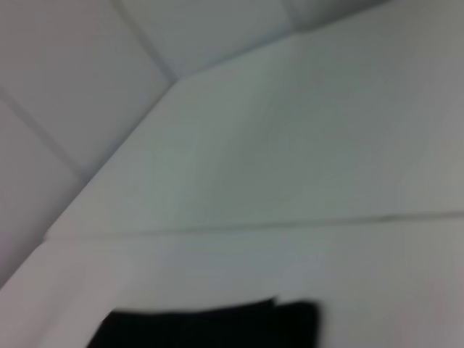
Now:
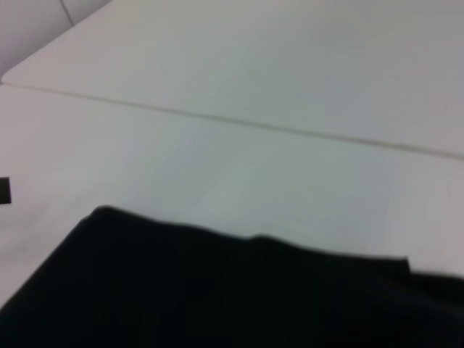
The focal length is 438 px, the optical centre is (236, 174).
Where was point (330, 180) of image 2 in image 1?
[247, 259]
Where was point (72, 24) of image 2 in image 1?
[88, 180]
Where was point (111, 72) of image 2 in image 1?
[115, 213]
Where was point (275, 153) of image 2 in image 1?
[217, 248]
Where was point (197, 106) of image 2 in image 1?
[170, 225]
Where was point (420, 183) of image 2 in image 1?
[295, 246]
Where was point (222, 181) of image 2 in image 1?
[186, 277]
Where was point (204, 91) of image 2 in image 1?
[175, 212]
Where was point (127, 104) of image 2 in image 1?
[127, 235]
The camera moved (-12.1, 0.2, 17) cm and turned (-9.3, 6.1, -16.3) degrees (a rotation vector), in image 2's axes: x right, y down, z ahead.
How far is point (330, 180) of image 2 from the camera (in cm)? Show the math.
Match in image 1: (247, 259)
Lens distortion: small
Without the rotation = (247, 259) rotated by (9.3, -6.1, 16.3) degrees = (187, 181)
Shift in x = 187 - 330 = -143 px
Pixels from centre = 187 - 236 = -49 px
Depth = (focal length * move right - pixels from centre * move ahead) / shift = (438 * (-12.1) - (-49) * 17) / (-143) = (-5299.8 - (-833)) / (-143) = -4466.8 / (-143) = 31.2 cm
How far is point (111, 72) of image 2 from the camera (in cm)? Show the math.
Match in image 1: (115, 213)
Lens distortion: small
Without the rotation = (115, 213) rotated by (9.3, -6.1, 16.3) degrees = (67, 99)
Shift in x = 67 - 111 = -44 px
Pixels from centre = 67 - 236 = -169 px
Depth = (focal length * move right - pixels from centre * move ahead) / shift = (438 * (-12.1) - (-169) * 17) / (-44) = (-5299.8 - (-2873)) / (-44) = -2426.8 / (-44) = 55.2 cm
